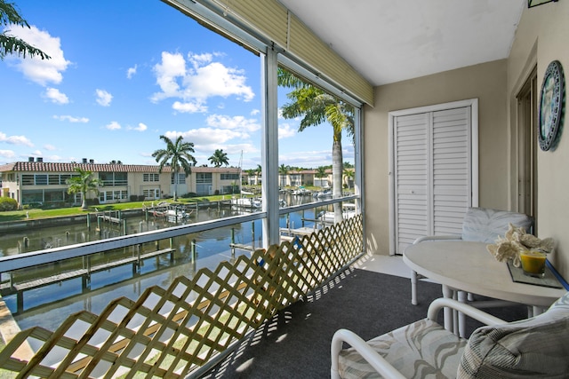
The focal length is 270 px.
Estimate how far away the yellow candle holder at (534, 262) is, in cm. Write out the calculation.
Endpoints: (519, 258), (546, 258)
Physical size ≈ 14.7 cm
Size in pixels = 546 − 519 = 27 px
Distance from the camera = focal length × physical size / size in pixels = 270 × 14.7 / 27 = 147.0 cm
